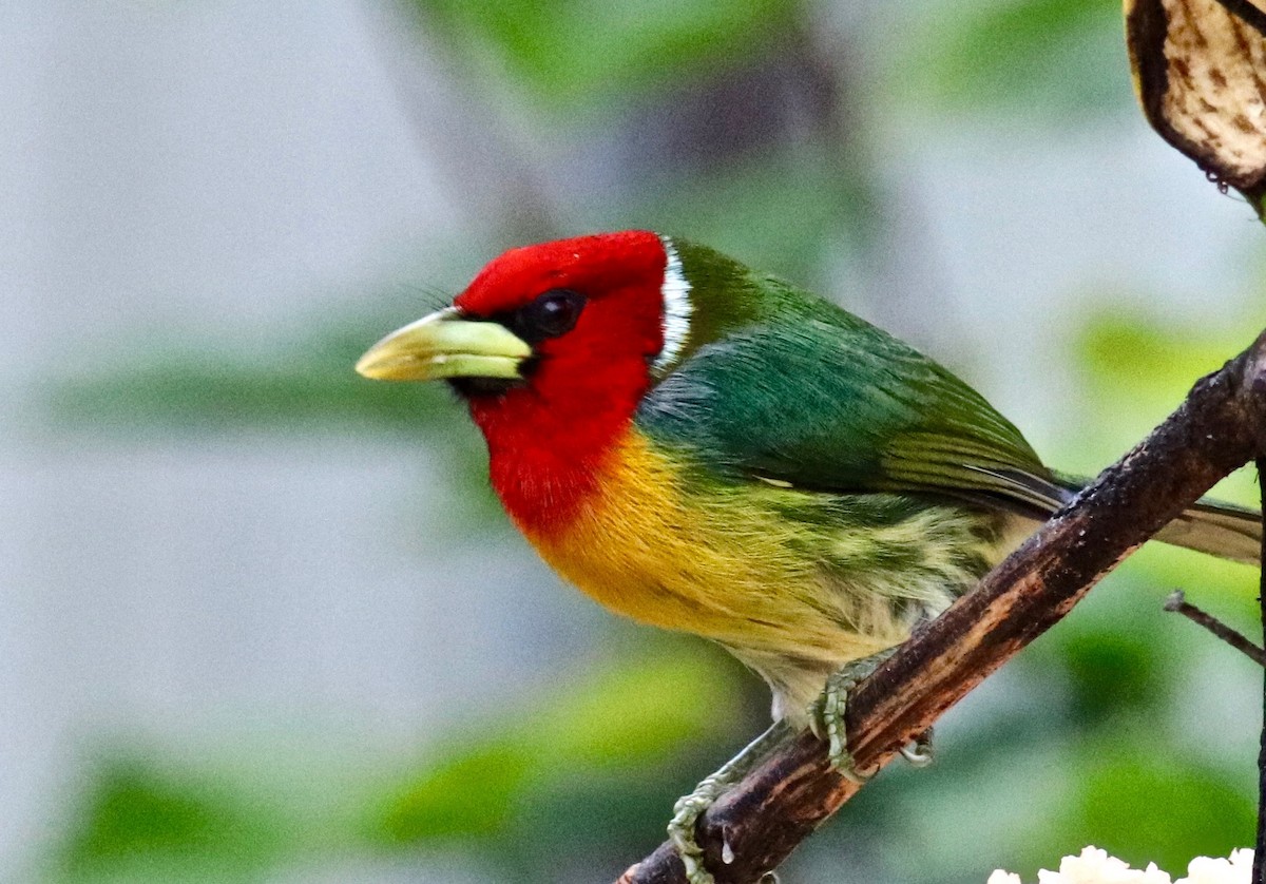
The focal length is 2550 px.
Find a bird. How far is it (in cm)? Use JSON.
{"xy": [742, 459], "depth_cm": 39.5}
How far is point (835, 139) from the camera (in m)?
0.509
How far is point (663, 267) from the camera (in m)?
0.417
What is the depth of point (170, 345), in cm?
46.3
